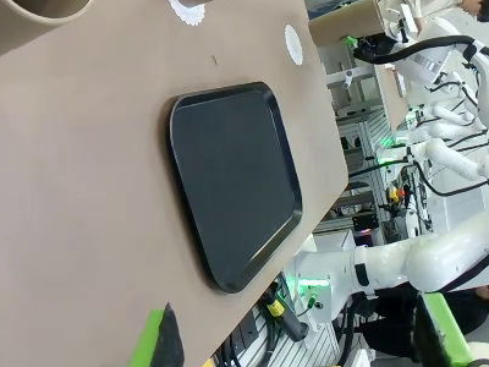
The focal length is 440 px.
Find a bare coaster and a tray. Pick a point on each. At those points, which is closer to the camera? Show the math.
Bare coaster: at (294, 47), depth ≈ 99.3 cm
Tray: at (232, 179), depth ≈ 62.7 cm
Depths: 62.7 < 99.3
Closer: tray
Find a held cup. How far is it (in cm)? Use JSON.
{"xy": [347, 21], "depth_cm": 97.7}
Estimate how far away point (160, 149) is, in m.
0.491
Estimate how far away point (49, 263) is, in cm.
31.9
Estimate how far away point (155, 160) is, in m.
0.479
